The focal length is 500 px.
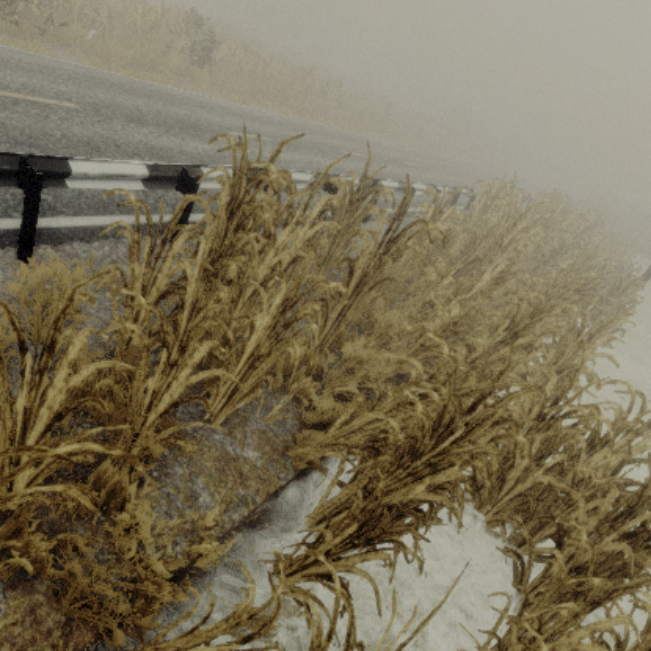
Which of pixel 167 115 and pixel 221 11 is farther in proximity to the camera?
pixel 221 11

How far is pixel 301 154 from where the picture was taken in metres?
13.9

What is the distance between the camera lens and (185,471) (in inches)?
138

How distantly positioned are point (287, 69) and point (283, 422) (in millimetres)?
24201

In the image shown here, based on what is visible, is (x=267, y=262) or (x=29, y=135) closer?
(x=267, y=262)

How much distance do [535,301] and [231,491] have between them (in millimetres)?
5546

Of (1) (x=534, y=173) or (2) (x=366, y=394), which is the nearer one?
(2) (x=366, y=394)

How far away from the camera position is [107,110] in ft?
30.6

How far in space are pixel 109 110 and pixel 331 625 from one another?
9880mm

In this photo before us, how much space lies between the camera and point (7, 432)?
2.37 metres

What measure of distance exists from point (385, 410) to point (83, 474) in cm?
229

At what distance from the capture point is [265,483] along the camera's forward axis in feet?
13.0

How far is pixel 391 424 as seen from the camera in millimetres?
3487

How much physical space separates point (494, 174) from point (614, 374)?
103 feet

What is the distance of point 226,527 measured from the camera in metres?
3.47

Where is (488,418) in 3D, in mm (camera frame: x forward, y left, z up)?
(3530, -1120, -656)

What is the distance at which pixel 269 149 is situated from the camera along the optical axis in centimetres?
1259

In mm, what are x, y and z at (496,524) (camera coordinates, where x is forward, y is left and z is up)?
(4683, -1584, -1878)

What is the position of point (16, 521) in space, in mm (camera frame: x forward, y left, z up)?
(2437, 1611, -1022)

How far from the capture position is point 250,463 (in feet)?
13.0

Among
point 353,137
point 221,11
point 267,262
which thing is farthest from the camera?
point 221,11

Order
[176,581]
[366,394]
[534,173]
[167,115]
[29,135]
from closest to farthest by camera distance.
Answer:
[176,581]
[366,394]
[29,135]
[167,115]
[534,173]

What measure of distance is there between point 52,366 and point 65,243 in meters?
2.02
